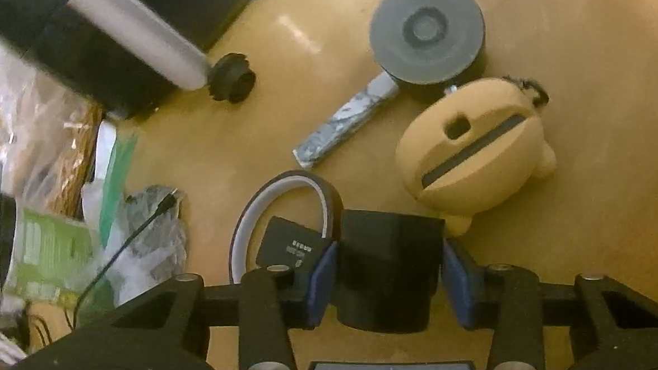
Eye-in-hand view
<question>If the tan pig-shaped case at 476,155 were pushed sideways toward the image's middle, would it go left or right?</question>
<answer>left</answer>
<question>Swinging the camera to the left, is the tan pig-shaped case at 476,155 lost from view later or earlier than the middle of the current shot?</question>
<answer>earlier</answer>
